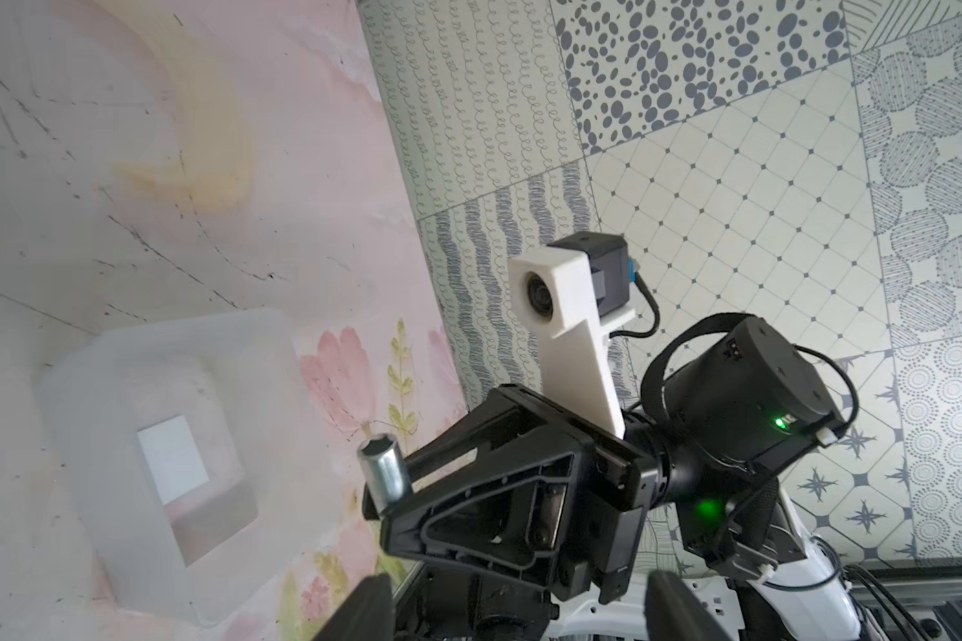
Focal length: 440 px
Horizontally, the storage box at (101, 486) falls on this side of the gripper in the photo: left
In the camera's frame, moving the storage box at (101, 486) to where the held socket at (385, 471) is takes 163mm to the right, 24mm up and 64mm back.
